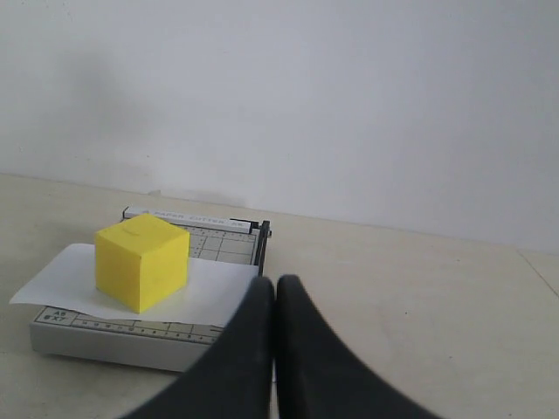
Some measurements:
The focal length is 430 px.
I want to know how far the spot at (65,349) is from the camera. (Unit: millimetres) Approx. 376 mm.
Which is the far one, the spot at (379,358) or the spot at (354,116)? The spot at (354,116).
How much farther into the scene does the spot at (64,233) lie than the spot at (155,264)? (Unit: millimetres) Approx. 184 mm.
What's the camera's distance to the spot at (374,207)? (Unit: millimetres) Approx. 695 mm.
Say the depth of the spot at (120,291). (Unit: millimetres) Approx. 400 mm.
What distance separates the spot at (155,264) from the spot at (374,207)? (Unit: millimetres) Approx. 408 mm.
